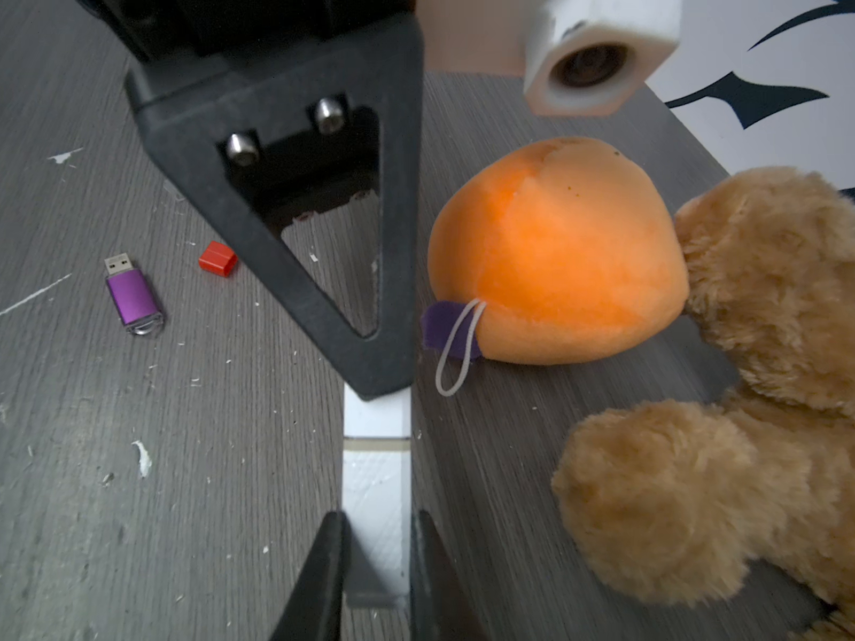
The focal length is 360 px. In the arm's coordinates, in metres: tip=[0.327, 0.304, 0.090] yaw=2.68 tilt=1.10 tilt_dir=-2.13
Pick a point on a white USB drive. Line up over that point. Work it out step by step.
White USB drive: at (375, 483)
Going straight down, the gripper lands at: (382, 528)
Gap right in the image ≈ -0.005 m
Gap up in the image ≈ 0.008 m
Image right, in the arm's axes = (cos(yaw), sin(yaw)) = (cos(2.68), sin(2.68)) = (-0.895, 0.445)
Image up, in the arm's axes = (-sin(yaw), cos(yaw)) = (-0.445, -0.895)
Move = gap right × image right + gap up × image up = -0.005 × (-0.895, 0.445) + 0.008 × (-0.445, -0.895) = (0.001, -0.009) m
Target = tip + move = (0.327, 0.304) + (0.001, -0.009) = (0.328, 0.295) m
Distance to move = √(0.001² + (-0.009)²) = 0.009 m
Lined up already (within 0.02 m)? 0.009 < 0.02, so yes
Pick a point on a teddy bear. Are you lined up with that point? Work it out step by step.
Teddy bear: at (746, 389)
Going straight down, the gripper lands at: (382, 528)
Gap right in the image ≈ 0.199 m
Gap up in the image ≈ 0.072 m
Image right, in the arm's axes = (cos(yaw), sin(yaw)) = (cos(2.68), sin(2.68)) = (-0.895, 0.445)
Image up, in the arm's axes = (-sin(yaw), cos(yaw)) = (-0.445, -0.895)
Move = gap right × image right + gap up × image up = 0.199 × (-0.895, 0.445) + 0.072 × (-0.445, -0.895) = (-0.210, 0.024) m
Target = tip + move = (0.327, 0.304) + (-0.210, 0.024) = (0.117, 0.328) m
Distance to move = √((-0.210)² + 0.024²) = 0.211 m
Lined up (within 0.02 m)? 0.211 ≥ 0.02, so no
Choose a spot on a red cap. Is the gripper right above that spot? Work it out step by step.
Red cap: at (217, 259)
Going straight down, the gripper lands at: (382, 528)
Gap right in the image ≈ -0.088 m
Gap up in the image ≈ 0.134 m
Image right, in the arm's axes = (cos(yaw), sin(yaw)) = (cos(2.68), sin(2.68)) = (-0.895, 0.445)
Image up, in the arm's axes = (-sin(yaw), cos(yaw)) = (-0.445, -0.895)
Move = gap right × image right + gap up × image up = -0.088 × (-0.895, 0.445) + 0.134 × (-0.445, -0.895) = (0.019, -0.159) m
Target = tip + move = (0.327, 0.304) + (0.019, -0.159) = (0.346, 0.145) m
Distance to move = √(0.019² + (-0.159)²) = 0.160 m
Lined up (within 0.02 m)? 0.160 ≥ 0.02, so no
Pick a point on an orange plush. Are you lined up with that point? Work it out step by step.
Orange plush: at (553, 250)
Going straight down, the gripper lands at: (382, 528)
Gap right in the image ≈ 0.065 m
Gap up in the image ≈ 0.092 m
Image right, in the arm's axes = (cos(yaw), sin(yaw)) = (cos(2.68), sin(2.68)) = (-0.895, 0.445)
Image up, in the arm's axes = (-sin(yaw), cos(yaw)) = (-0.445, -0.895)
Move = gap right × image right + gap up × image up = 0.065 × (-0.895, 0.445) + 0.092 × (-0.445, -0.895) = (-0.099, -0.053) m
Target = tip + move = (0.327, 0.304) + (-0.099, -0.053) = (0.228, 0.251) m
Distance to move = √((-0.099)² + (-0.053)²) = 0.112 m
Lined up (within 0.02 m)? 0.112 ≥ 0.02, so no
